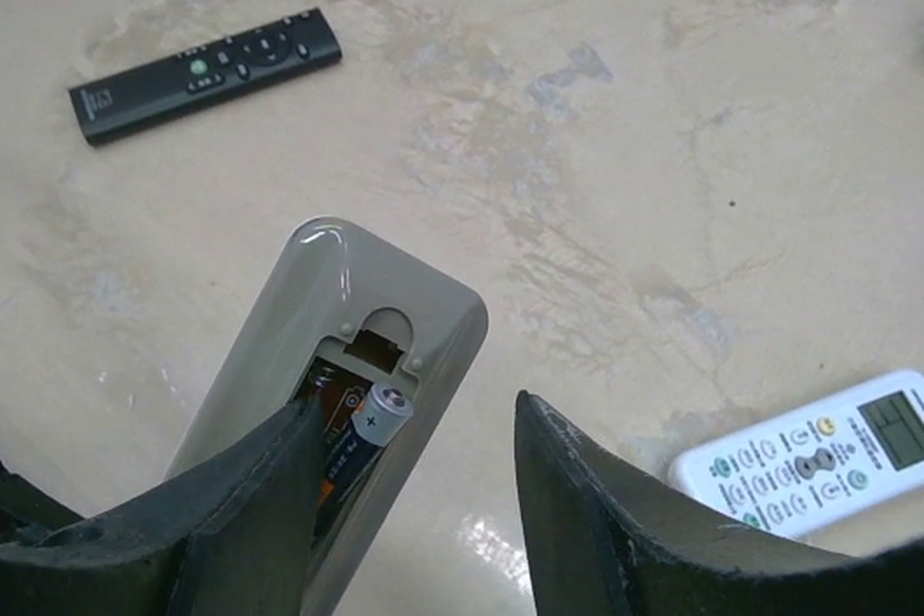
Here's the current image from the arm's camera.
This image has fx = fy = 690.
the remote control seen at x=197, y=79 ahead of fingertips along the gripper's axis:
266 mm
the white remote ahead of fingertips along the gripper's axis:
58 mm
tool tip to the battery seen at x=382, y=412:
9 mm
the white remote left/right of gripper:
right
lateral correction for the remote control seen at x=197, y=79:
left
